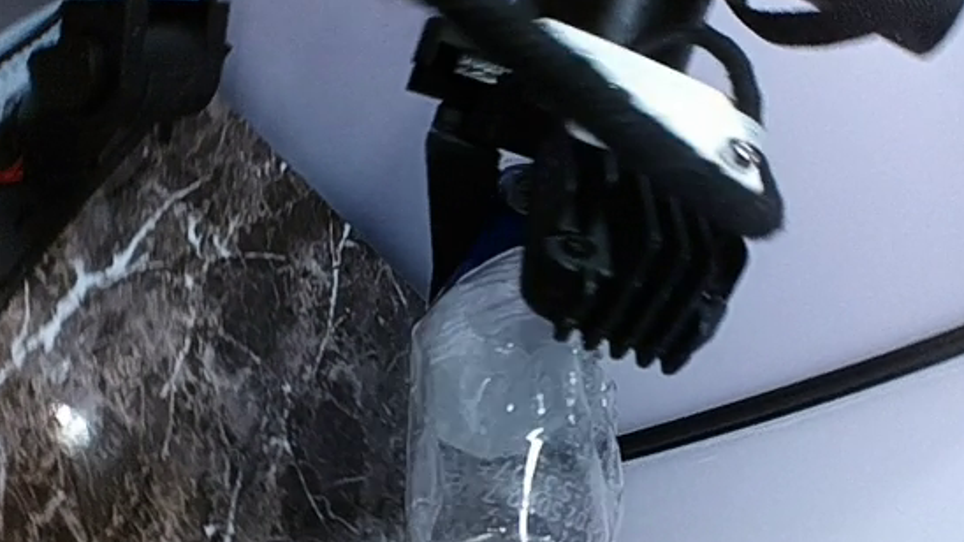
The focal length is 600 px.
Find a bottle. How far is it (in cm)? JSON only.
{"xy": [512, 484], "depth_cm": 9.4}
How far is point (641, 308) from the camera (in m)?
0.092
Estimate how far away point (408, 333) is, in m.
0.564
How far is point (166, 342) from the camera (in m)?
0.340
